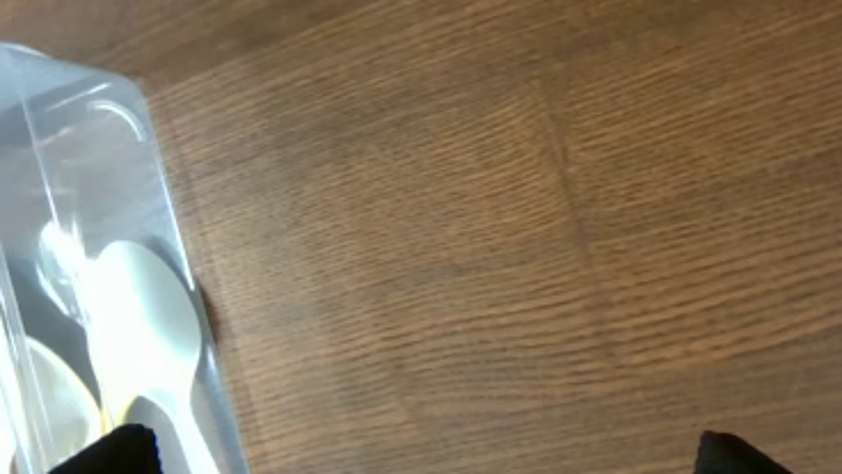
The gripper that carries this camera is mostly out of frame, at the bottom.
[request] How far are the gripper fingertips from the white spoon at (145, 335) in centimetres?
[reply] 21.3 cm
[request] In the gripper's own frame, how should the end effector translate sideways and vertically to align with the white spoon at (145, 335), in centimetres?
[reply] 10.6 cm left, then 9.3 cm down
